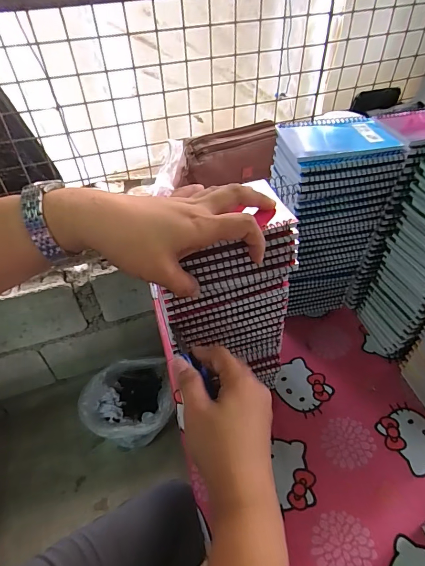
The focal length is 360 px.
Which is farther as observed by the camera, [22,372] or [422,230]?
[22,372]

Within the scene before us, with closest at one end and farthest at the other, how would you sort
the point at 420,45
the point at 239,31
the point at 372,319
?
1. the point at 372,319
2. the point at 239,31
3. the point at 420,45

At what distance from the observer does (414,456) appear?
44.0 cm

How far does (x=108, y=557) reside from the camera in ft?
1.535

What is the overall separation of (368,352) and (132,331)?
784 mm

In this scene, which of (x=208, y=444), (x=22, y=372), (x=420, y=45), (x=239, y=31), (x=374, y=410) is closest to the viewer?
(x=208, y=444)

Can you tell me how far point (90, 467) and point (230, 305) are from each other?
1.010 meters

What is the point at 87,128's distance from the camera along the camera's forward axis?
77.6cm

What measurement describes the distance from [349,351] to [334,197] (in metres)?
0.248

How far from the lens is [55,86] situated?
0.702m

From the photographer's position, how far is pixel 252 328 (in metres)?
0.398

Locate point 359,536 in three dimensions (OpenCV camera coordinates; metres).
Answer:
(0.159, 0.275, 0.385)

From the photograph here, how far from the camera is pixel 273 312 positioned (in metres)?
0.392

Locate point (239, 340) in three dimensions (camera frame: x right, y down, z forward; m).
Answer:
(0.030, 0.066, 0.406)

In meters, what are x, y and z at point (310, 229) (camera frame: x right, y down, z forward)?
(0.128, -0.070, 0.463)

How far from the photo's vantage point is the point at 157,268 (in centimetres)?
26.5

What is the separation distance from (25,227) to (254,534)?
26.0 centimetres

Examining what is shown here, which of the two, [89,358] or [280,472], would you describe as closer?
[280,472]

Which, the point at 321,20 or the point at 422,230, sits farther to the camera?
the point at 321,20

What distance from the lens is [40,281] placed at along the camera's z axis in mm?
952

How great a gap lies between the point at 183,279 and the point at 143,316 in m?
0.871

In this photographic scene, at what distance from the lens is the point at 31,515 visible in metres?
1.020

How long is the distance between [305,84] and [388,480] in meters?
0.842
